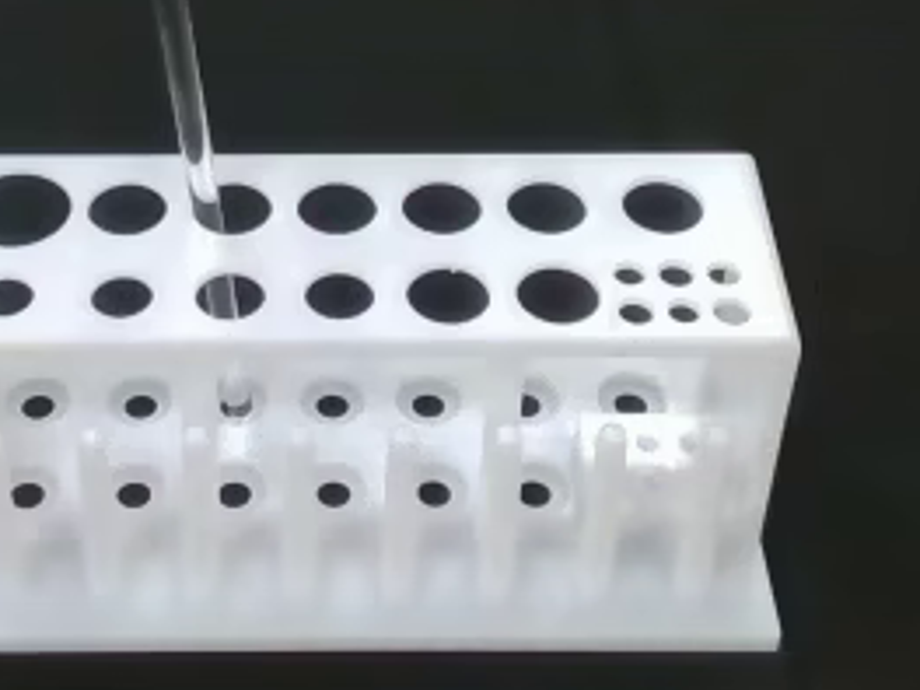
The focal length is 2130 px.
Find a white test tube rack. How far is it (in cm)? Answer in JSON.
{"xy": [348, 425], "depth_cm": 55.9}
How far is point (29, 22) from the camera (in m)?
0.777
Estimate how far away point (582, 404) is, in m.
0.552
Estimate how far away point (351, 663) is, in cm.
57.3
